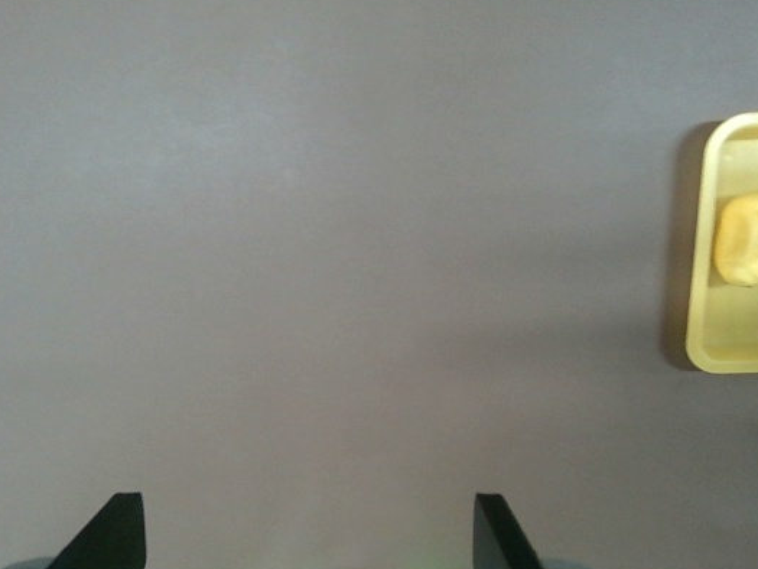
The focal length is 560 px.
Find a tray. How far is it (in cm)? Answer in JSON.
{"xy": [748, 322], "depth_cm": 59.4}
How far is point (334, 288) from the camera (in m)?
0.623
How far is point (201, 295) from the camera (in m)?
0.638
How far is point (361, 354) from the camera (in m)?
0.637
